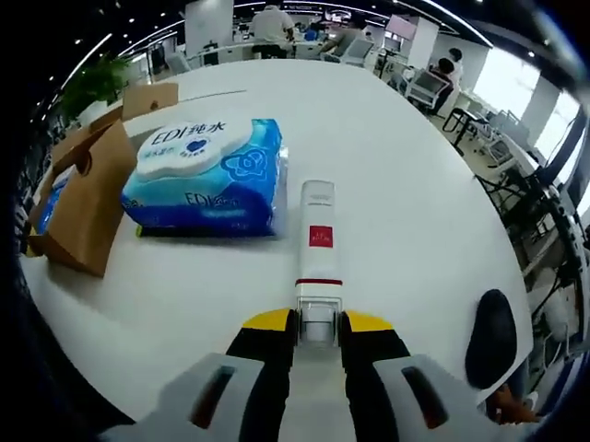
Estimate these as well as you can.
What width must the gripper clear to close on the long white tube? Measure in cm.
approximately 2.4 cm

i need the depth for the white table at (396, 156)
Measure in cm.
approximately 24.8 cm

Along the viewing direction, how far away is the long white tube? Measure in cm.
approximately 12.6 cm

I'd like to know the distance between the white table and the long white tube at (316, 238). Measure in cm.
approximately 20.3 cm

